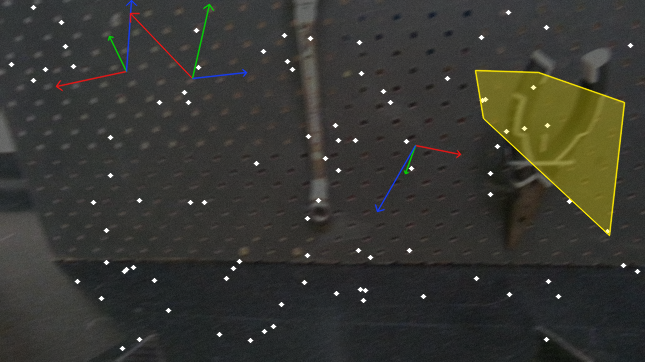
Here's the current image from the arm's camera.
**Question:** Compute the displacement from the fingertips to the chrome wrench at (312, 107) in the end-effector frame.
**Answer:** left: 3.6 cm, up: 1.3 cm and forward: 24.0 cm

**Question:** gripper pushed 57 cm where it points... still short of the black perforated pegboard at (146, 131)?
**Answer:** no

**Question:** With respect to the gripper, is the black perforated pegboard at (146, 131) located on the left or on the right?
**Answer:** left

